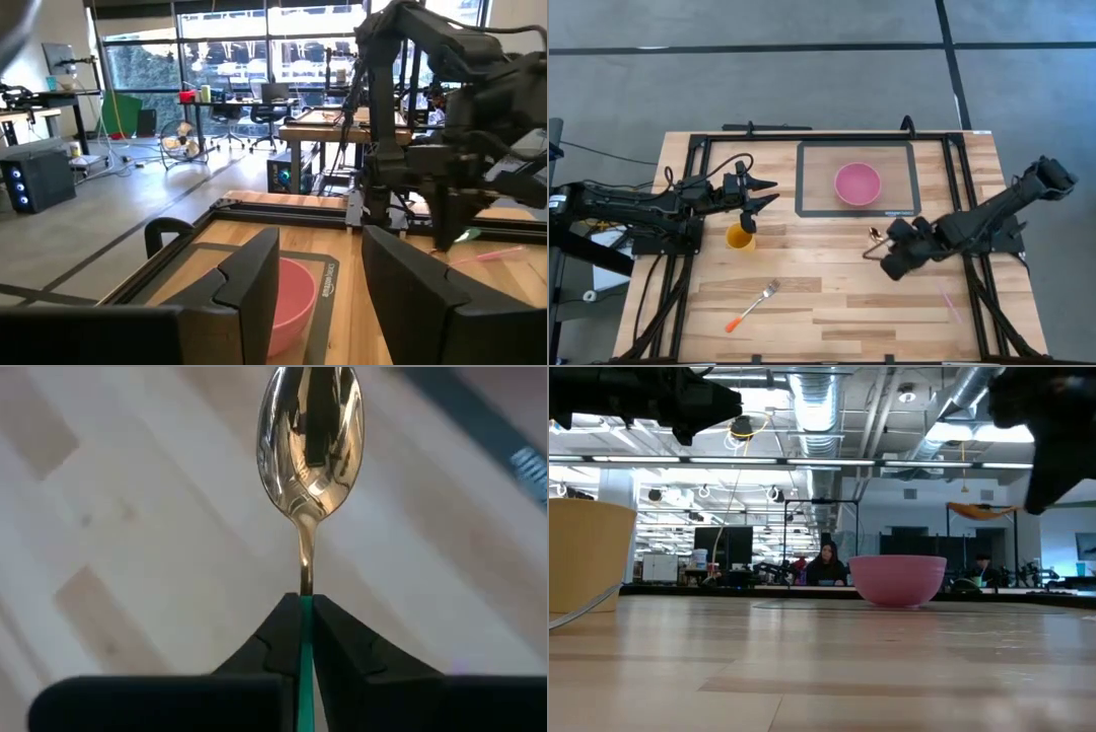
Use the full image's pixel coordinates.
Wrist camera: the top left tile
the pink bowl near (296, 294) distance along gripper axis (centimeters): 26.3
